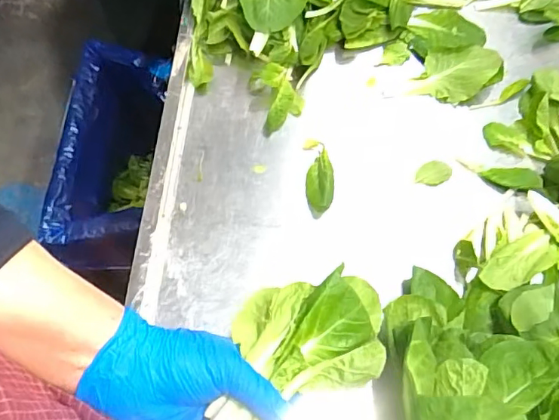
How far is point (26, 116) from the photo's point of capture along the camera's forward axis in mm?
1570

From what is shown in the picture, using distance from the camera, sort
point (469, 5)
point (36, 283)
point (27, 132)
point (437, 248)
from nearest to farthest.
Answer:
point (36, 283) < point (437, 248) < point (469, 5) < point (27, 132)

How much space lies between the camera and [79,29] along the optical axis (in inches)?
69.87

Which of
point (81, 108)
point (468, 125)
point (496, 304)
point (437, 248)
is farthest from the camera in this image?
point (81, 108)

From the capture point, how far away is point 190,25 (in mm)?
684

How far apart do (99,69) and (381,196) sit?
23.75 inches

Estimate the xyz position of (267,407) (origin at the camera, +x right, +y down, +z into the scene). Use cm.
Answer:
(-0.8, 13.4, 34.6)

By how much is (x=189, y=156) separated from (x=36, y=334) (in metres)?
0.34

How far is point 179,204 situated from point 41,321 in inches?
11.62

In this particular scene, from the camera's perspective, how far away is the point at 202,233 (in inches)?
22.85

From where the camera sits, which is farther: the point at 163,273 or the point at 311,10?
the point at 311,10

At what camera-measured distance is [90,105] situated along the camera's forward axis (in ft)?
2.98

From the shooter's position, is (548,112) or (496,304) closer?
(496,304)

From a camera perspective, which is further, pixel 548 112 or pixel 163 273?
pixel 548 112

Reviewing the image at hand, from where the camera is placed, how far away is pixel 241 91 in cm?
66.6

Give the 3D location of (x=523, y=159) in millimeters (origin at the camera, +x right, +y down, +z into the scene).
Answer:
(308, -63, 644)

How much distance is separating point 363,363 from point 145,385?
0.498ft

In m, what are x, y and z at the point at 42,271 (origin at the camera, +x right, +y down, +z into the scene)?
(-0.150, 0.039, 0.323)

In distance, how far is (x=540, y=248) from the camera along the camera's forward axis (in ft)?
1.84

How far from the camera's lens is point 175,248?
1.879ft

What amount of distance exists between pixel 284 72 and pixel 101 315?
1.398 feet

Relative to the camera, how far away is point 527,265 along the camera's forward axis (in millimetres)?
547

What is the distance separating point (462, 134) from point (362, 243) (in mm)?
202
